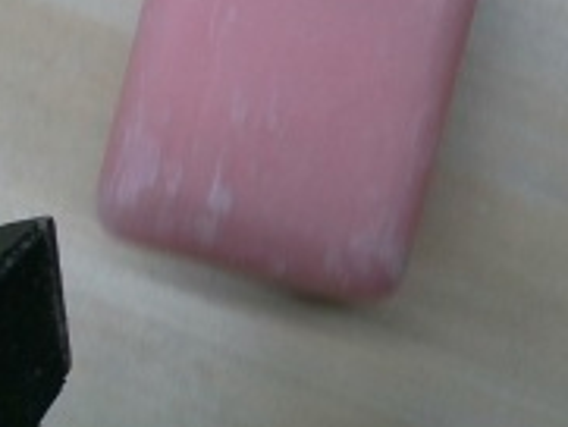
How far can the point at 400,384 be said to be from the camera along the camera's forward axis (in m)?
0.142

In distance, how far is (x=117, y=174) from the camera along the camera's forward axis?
114mm

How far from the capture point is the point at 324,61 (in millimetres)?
109

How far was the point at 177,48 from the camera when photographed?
111 millimetres

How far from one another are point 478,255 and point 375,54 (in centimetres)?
5.2

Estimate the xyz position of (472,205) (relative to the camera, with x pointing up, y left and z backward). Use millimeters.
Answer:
(2, -39, -137)

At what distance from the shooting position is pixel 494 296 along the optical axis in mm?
139

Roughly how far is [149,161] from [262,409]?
0.202 feet

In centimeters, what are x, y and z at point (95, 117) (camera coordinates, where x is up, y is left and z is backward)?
(2.0, 3.8, -14.1)

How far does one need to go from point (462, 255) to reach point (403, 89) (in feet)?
0.148

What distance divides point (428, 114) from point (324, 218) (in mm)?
24

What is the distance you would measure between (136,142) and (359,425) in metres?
0.075

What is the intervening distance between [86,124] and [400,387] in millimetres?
84

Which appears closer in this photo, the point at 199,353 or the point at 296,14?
the point at 296,14

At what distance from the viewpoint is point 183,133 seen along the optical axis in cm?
11.1

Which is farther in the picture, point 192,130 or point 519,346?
point 519,346

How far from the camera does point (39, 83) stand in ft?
0.465

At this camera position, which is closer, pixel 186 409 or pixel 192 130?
pixel 192 130

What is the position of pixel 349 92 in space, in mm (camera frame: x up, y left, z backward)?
(19, -11, -109)

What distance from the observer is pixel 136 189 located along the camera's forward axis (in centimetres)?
11.3

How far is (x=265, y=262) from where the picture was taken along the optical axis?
11.3cm
